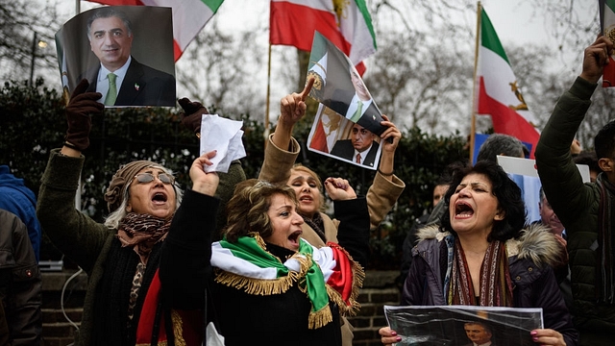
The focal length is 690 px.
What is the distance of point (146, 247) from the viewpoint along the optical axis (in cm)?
328

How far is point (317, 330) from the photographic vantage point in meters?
3.10

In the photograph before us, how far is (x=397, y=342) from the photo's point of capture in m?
3.20

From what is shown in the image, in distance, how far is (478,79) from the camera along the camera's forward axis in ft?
23.5

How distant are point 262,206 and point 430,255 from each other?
889 millimetres

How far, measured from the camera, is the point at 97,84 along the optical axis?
3.54m

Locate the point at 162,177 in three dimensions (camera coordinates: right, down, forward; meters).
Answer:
(-0.75, 0.02, 3.62)

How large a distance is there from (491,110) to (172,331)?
16.7 feet

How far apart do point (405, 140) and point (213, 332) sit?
19.4 ft

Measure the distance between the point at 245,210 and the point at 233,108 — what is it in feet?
65.9

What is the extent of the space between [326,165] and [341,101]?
3875 mm

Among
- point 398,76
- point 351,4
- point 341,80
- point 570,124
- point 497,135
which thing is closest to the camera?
point 570,124

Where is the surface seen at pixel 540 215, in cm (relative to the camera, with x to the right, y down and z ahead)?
(151, 28, 449)

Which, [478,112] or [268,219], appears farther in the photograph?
[478,112]

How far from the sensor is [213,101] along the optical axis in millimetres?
23281

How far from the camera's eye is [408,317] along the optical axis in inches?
125

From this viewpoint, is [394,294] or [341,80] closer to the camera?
[341,80]

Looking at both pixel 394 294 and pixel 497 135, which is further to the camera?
pixel 394 294

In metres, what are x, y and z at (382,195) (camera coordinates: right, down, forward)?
(0.45, 0.13, 4.12)

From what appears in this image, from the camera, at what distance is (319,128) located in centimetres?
400

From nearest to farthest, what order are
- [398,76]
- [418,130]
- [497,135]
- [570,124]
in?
[570,124], [497,135], [418,130], [398,76]

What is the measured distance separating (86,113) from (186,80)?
19.7 m

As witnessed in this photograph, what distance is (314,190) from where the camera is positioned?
4.45 metres
